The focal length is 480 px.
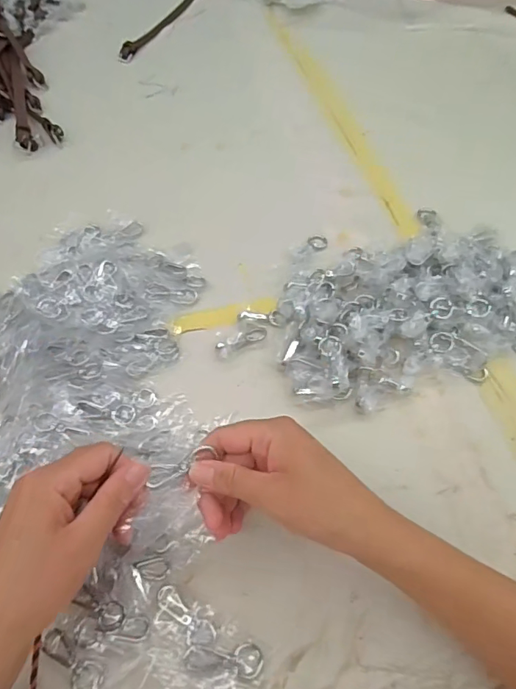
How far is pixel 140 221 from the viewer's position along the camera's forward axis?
0.61m

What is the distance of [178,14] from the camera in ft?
2.89

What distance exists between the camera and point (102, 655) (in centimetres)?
36.1

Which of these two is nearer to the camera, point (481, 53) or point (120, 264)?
point (120, 264)

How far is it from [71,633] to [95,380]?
213 mm

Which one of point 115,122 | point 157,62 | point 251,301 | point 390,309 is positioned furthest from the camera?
point 157,62

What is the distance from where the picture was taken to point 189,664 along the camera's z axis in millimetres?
356

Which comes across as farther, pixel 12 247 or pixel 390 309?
pixel 12 247

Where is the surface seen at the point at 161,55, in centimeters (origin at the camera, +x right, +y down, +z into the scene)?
(-16.6, -49.5, 82.2)

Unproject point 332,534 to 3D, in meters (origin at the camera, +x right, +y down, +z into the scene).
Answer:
(0.049, 0.126, 0.320)

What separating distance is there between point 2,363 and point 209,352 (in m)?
0.21

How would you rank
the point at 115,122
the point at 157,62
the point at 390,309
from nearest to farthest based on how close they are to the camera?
the point at 390,309 < the point at 115,122 < the point at 157,62

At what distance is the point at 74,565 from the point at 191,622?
4.64 inches

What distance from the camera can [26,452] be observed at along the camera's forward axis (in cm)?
42.7

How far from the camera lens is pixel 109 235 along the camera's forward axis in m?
0.59

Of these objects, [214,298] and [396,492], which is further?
[214,298]

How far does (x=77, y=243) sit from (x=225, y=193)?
0.20 meters

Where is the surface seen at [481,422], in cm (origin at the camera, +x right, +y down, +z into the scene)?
(21.3, 7.4, 46.1)

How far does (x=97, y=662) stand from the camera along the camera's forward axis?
359 millimetres

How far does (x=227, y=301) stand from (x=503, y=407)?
0.30 metres

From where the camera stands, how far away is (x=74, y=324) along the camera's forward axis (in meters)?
0.50

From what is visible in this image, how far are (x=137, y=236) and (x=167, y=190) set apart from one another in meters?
0.10

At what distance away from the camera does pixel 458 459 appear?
0.44 metres
